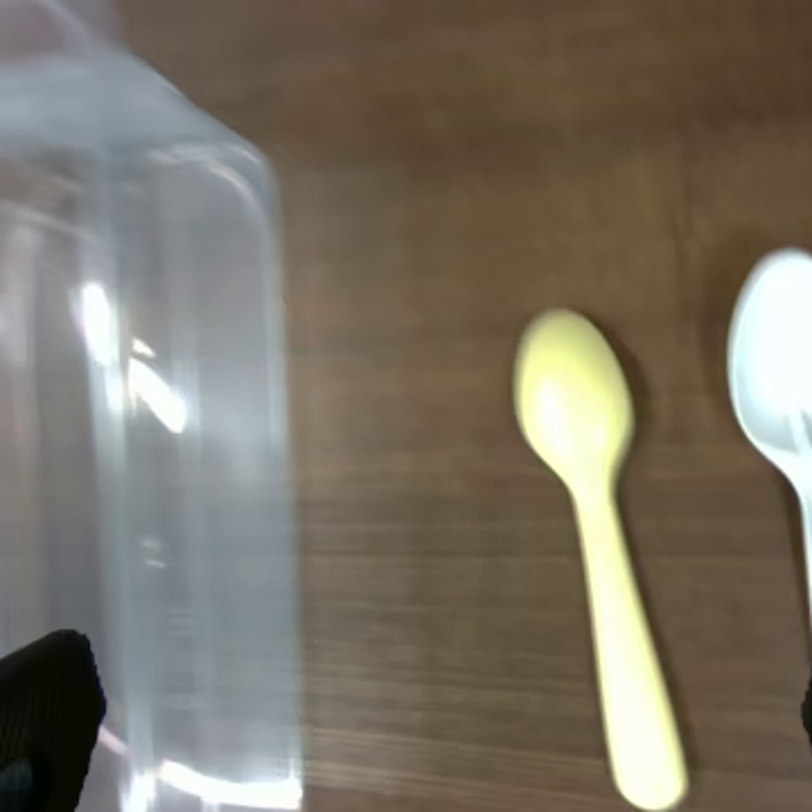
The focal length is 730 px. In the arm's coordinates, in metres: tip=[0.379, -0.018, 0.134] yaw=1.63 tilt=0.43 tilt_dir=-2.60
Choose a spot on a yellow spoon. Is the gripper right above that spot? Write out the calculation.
Yellow spoon: pixel (576, 413)
Spot straight below the gripper: (548, 491)
Offset right in the image ≈ 0.009 m
Offset up in the image ≈ 0.026 m
Image right, in the arm's axes = (cos(yaw), sin(yaw)) = (cos(1.63), sin(1.63)) = (-0.059, 0.998)
Image up, in the arm's axes = (-sin(yaw), cos(yaw)) = (-0.998, -0.059)
Move = offset right × image right + offset up × image up = 0.009 × (-0.059, 0.998) + 0.026 × (-0.998, -0.059) = (-0.026, 0.007) m
Target = tip + move = (0.379, -0.018) + (-0.026, 0.007) = (0.353, -0.011) m
Length of the move = √((-0.026)² + 0.007²) = 0.027 m
Lined up (within 0.02 m)? 0.027 ≥ 0.02, so no
